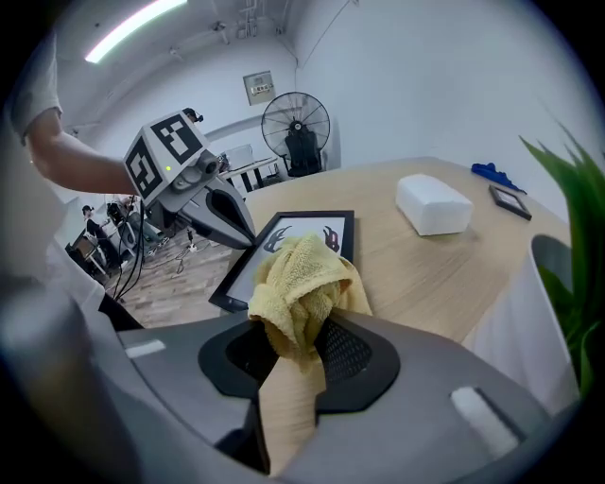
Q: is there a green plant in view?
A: yes, there's a green plant on the right side.
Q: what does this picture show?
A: it shows a gripper holding a yellow cloth by a framed picture on a wooden table, with a second gripper nearby.
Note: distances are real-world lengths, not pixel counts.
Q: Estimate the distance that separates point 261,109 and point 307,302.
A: around 2919 mm
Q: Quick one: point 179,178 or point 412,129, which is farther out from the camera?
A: point 412,129
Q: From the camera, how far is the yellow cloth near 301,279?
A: around 84 mm
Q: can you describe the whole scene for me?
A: a gripper holds a yellow cloth over a black-framed picture on a light wooden table, while another gripper with black and white markers on it reaches in from the left next to someone's arm. a white block-shaped item, a smaller dark frame, something blue and a green plant in a white pot are on the right. behind them is a white-walled room with a big fan and some people off to the left.
